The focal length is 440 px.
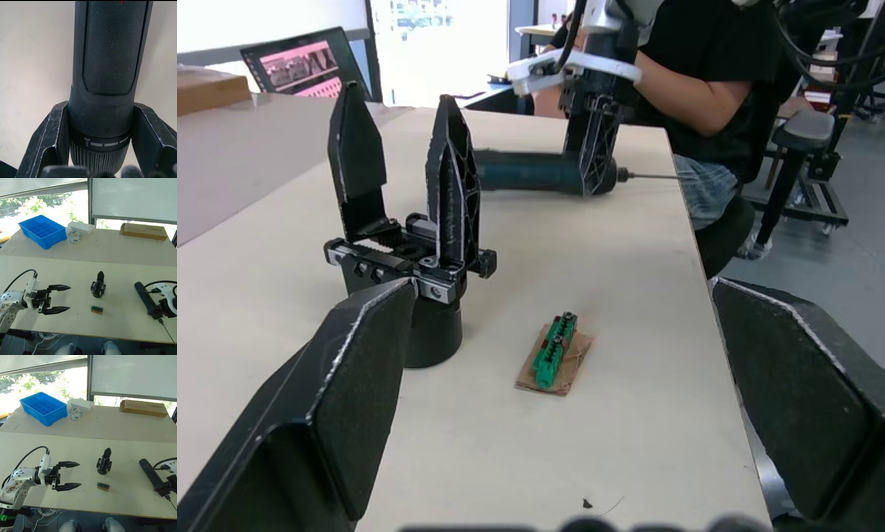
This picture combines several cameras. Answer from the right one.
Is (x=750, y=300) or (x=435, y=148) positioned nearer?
(x=750, y=300)

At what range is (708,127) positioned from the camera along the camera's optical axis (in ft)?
2.895

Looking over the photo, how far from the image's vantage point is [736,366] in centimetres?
9.1

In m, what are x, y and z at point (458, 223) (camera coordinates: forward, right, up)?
(0.190, -0.032, 0.017)

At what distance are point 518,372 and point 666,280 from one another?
0.142 metres

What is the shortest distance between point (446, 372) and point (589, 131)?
0.230 meters

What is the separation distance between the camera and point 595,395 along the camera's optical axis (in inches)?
8.94

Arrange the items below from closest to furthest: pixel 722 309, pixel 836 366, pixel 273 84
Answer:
pixel 836 366 < pixel 722 309 < pixel 273 84

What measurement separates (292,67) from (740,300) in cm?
96.4

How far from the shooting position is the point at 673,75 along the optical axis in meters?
0.831

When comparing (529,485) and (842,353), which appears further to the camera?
(529,485)

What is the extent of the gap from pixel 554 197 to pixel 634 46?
14.5 cm

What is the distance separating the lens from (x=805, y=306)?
74mm

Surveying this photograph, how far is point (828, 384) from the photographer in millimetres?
65

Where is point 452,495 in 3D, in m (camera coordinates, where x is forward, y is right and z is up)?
(0.181, -0.033, -0.096)

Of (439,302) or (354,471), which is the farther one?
(439,302)

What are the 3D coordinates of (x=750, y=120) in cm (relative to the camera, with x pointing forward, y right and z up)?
(92.5, 46.6, 30.7)

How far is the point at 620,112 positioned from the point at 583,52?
0.054 metres

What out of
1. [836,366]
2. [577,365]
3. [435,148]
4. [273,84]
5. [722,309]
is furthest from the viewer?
[273,84]

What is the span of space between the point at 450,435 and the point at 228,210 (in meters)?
0.294

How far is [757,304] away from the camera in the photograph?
0.266 feet

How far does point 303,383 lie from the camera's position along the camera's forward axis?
61mm

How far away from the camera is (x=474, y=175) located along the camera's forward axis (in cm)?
18.9
